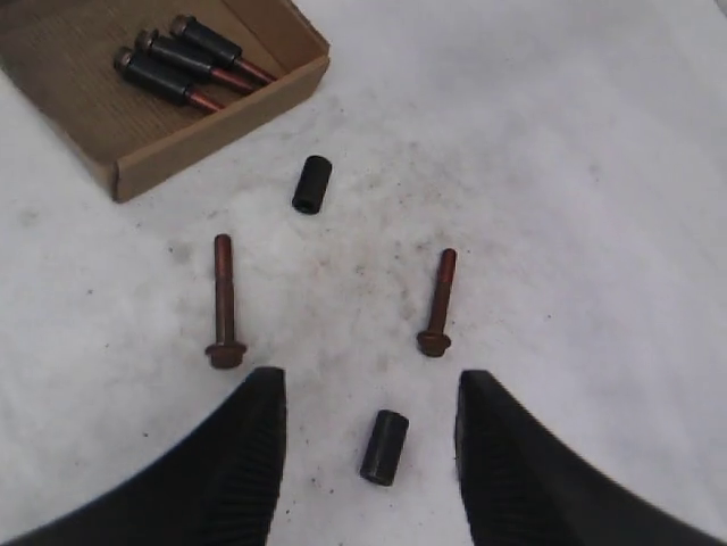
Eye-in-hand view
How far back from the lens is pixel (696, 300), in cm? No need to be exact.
approximately 43 centimetres

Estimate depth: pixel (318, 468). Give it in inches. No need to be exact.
approximately 11 inches

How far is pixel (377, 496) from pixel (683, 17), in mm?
approximately 589 millimetres

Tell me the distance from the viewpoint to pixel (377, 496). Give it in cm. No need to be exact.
approximately 29 centimetres

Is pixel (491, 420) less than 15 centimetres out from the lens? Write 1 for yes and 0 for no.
1

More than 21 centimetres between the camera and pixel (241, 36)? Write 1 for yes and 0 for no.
1

